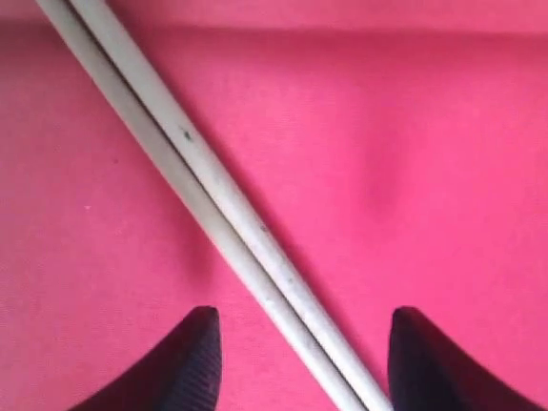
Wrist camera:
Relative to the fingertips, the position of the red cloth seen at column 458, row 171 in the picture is higher.
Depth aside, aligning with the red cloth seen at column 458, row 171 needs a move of 0.042 m right and 0.038 m up.
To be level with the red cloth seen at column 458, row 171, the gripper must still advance 0.025 m.
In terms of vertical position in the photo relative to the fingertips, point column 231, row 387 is further down.
